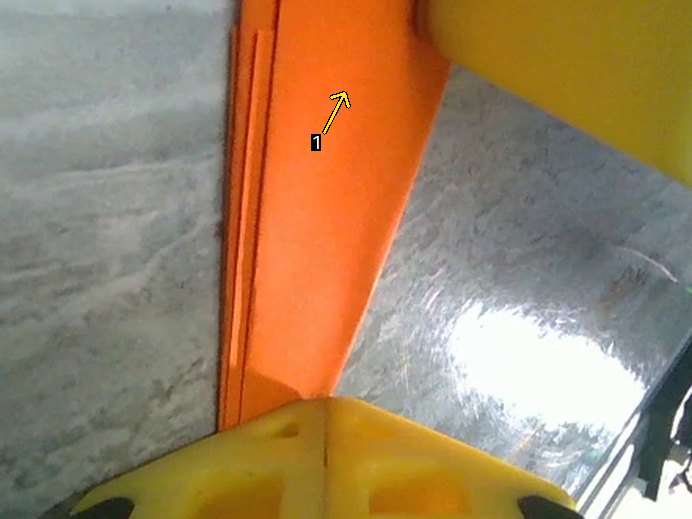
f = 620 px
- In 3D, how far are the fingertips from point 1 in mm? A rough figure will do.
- 51 mm, roughly.
